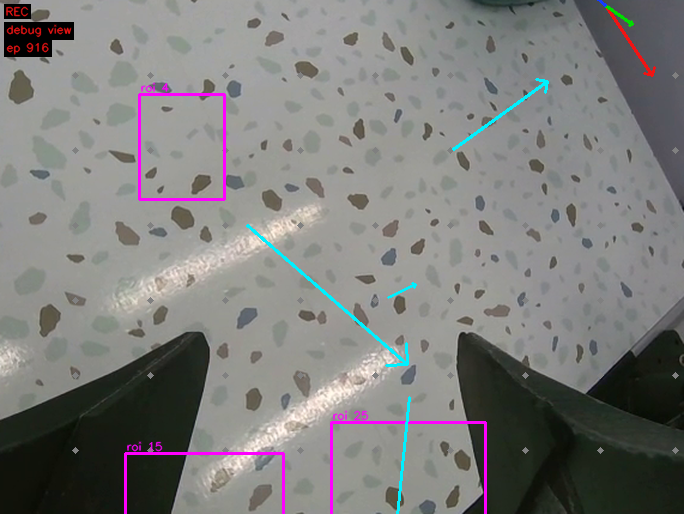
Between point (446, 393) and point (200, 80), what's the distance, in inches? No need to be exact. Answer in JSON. {"answer_in": 13}
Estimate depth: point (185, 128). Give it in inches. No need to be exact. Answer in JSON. {"answer_in": 14}
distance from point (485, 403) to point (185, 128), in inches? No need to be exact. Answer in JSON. {"answer_in": 13}
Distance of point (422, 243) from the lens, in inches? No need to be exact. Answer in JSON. {"answer_in": 17}
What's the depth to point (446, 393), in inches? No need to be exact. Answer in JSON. {"answer_in": 16}
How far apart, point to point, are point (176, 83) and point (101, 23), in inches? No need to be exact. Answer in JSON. {"answer_in": 3}
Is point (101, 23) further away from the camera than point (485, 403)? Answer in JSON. {"answer": true}
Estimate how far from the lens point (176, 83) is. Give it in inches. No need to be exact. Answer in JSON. {"answer_in": 15}
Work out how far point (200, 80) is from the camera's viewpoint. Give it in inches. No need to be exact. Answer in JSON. {"answer_in": 15}
